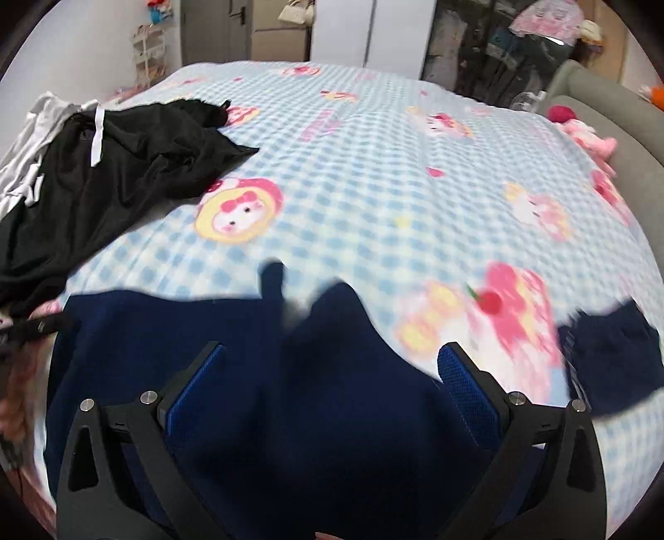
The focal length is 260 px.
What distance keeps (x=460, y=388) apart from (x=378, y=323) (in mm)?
122

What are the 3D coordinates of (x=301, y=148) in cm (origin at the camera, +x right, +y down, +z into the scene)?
(-4.6, -19.9, 38.3)

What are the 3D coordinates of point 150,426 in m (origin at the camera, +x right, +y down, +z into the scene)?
(-0.052, 0.045, 0.049)

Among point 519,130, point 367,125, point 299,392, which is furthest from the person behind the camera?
point 519,130

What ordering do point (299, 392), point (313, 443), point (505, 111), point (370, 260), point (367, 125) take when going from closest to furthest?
point (313, 443)
point (299, 392)
point (370, 260)
point (367, 125)
point (505, 111)

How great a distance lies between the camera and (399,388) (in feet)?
0.501

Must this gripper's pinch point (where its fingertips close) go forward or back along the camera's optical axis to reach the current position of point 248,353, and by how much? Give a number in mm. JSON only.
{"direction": "forward", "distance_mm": 32}

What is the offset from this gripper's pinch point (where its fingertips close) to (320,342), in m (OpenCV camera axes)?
(-0.008, 0.014, 0.044)

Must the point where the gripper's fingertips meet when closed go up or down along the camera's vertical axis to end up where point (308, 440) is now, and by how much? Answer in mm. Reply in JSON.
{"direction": "down", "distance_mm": 63}

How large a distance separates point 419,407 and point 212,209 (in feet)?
0.924

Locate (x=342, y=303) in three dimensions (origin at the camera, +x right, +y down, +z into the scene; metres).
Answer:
(0.010, 0.025, 0.200)

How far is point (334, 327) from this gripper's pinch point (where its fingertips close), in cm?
5.3

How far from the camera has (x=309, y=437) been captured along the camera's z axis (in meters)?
0.127

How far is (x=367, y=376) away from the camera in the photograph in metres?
0.156

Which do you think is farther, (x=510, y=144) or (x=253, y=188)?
(x=510, y=144)

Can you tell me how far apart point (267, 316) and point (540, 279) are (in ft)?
1.024

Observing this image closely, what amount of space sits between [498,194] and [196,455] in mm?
518

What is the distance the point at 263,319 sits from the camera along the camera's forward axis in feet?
0.599

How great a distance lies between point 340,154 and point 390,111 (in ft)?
1.020

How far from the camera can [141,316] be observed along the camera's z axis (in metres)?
0.161

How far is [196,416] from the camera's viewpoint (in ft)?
0.245

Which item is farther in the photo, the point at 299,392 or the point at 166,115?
the point at 166,115

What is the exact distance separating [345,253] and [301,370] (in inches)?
4.89

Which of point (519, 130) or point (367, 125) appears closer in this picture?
point (367, 125)

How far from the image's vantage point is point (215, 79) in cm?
69.9

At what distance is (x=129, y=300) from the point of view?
0.165 m

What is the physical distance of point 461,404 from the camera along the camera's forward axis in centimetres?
8.2
